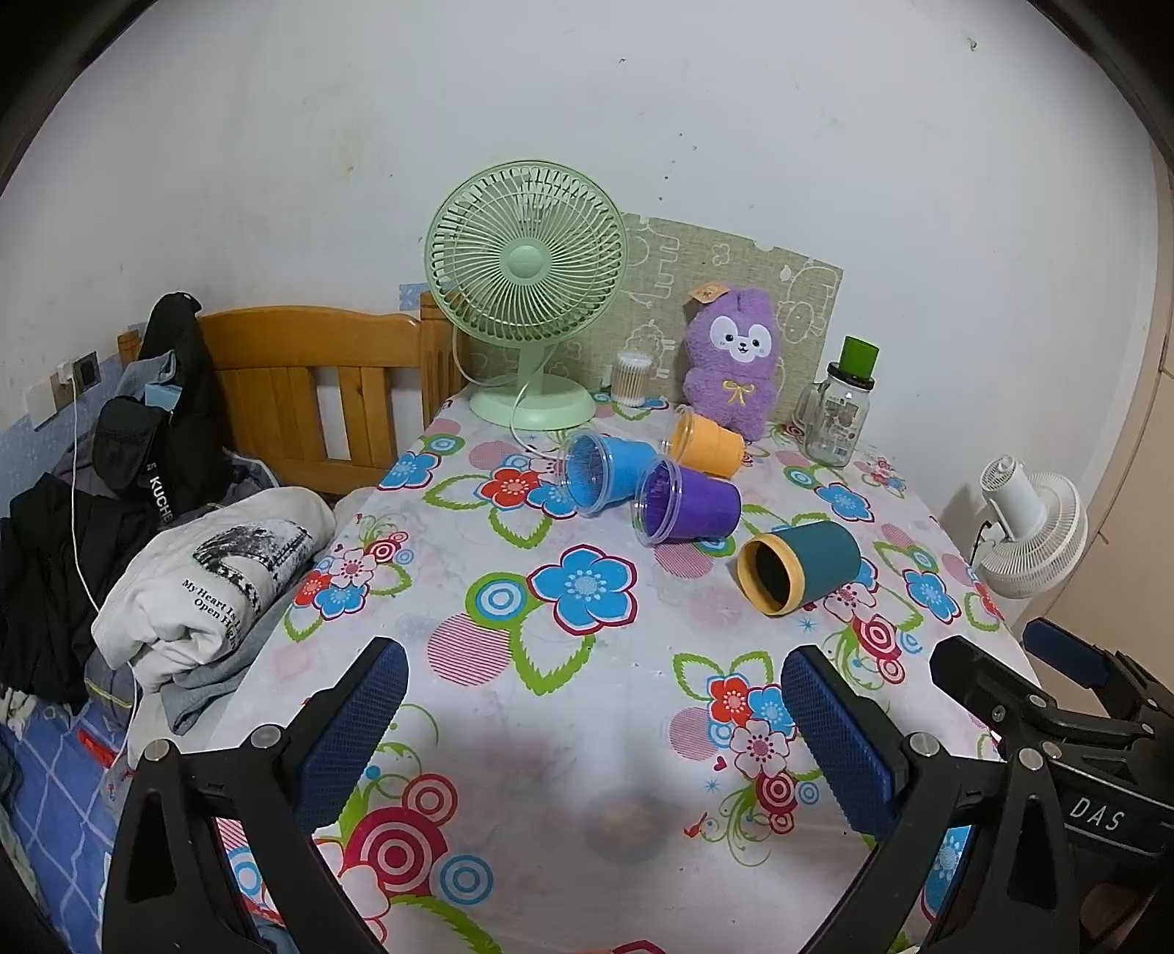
[request] Tell me the coordinates of the green desk fan in the camera's frame of reference, where the axes are x forward, y left, z up, in cm.
[reply] (39.3, 6.3, 26.4)
[request] Assuming the axes x forward, y left, z up, what is the location of the cotton-swab jar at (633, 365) in cm relative to the camera?
[reply] (63.2, -6.2, 21.2)
[request] What would the coordinates of the purple plush toy be in the camera's reference frame (x forward, y left, z up), in cm?
[reply] (56.8, -19.3, 23.1)
